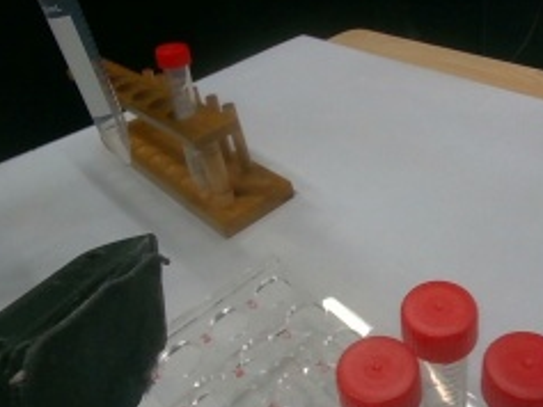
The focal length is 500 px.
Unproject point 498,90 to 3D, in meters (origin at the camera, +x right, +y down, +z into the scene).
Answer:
(0.226, -0.114, 0.472)

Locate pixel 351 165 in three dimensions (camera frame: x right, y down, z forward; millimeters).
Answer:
(69, -32, 423)

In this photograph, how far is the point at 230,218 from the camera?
0.378 metres

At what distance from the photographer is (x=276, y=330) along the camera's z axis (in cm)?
20.9

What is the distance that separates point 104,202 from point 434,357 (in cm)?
39.1

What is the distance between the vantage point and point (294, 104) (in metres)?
0.546

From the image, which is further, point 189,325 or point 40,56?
point 40,56

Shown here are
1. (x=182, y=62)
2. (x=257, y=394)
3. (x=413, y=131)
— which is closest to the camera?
(x=257, y=394)

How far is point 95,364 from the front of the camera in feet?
0.229

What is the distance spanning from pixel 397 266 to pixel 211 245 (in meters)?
0.140

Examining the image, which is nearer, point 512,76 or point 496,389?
point 496,389

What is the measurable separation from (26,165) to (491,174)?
46.0cm

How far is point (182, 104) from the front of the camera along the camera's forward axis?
0.362 m

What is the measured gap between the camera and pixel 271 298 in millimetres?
225

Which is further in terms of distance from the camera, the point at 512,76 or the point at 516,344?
the point at 512,76

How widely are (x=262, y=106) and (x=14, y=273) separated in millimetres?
283

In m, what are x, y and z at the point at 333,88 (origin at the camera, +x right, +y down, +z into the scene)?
(0.071, -0.129, 0.558)

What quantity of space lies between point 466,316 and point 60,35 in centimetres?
23.3

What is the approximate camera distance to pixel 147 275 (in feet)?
0.268

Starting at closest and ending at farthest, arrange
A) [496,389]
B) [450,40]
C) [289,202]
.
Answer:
[496,389] → [289,202] → [450,40]

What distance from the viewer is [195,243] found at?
0.386 meters

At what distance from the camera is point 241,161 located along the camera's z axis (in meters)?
0.420

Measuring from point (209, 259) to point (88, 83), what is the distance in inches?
5.75
